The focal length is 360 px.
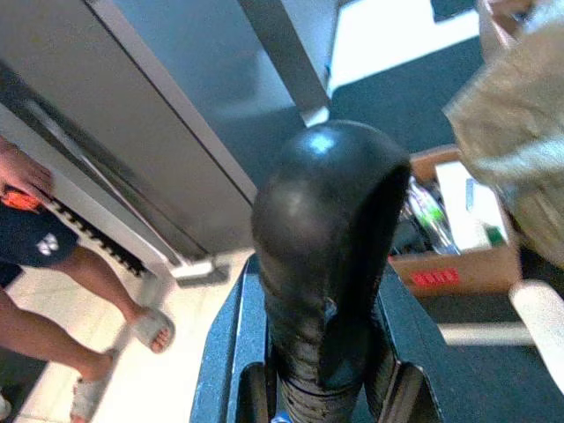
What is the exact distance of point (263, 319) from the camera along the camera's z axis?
0.072 m

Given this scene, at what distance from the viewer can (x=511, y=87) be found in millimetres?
620

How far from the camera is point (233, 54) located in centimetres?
106.5

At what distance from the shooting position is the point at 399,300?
0.075 meters

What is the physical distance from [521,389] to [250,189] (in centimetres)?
76.0

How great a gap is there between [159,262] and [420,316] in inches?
56.07

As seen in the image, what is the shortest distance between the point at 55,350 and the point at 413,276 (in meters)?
1.063

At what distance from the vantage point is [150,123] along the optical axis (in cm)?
91.0

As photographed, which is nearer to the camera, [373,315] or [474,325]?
[373,315]

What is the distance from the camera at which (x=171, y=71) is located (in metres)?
0.806

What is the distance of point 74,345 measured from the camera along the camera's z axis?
1.146m

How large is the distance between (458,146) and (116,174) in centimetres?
93.2

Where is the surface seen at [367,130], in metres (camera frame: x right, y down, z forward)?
(0.016, -0.015, 0.069)

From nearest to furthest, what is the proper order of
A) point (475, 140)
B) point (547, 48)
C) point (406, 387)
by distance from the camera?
1. point (406, 387)
2. point (547, 48)
3. point (475, 140)

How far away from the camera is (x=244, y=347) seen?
0.224 feet

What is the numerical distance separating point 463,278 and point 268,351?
0.820m

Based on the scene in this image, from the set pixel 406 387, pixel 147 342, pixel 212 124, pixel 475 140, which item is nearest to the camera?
pixel 406 387

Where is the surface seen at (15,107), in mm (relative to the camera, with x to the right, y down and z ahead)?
(-703, -259, 940)

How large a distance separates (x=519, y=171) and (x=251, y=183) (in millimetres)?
644

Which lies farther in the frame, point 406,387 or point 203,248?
point 203,248

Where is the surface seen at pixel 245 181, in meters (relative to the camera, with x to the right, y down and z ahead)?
(-0.108, -0.071, 1.022)

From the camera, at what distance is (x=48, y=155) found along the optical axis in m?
1.039
